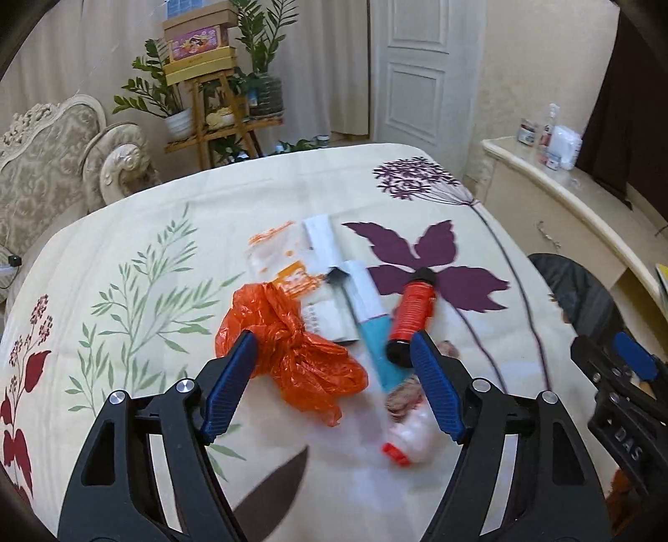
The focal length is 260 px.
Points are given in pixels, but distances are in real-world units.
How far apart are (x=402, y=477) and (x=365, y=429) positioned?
0.118 ft

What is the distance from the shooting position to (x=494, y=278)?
17.7 centimetres

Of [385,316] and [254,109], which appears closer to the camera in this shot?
[385,316]

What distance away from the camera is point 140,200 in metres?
0.30

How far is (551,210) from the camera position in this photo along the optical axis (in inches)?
23.28

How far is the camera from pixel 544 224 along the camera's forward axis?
640 millimetres

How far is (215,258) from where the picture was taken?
208 millimetres

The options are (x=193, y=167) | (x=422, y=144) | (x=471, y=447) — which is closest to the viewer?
(x=471, y=447)

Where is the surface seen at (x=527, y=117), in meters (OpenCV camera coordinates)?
(0.978, -0.773, 0.855)

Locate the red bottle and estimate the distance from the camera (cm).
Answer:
(411, 313), 13.9 cm

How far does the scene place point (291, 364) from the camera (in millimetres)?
116

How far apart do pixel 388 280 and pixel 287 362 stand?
0.10 m

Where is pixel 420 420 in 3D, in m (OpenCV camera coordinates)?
(0.040, 0.071, 0.101)

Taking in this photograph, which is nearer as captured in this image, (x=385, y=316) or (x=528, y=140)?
(x=385, y=316)

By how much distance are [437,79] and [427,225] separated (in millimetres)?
1554

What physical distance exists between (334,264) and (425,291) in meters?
0.06

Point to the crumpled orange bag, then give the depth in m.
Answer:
[292, 346], 0.120 m

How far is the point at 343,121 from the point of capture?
1.81 m

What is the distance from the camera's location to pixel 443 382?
7.5 cm

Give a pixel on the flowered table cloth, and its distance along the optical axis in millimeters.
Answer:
[166,217], 262 millimeters
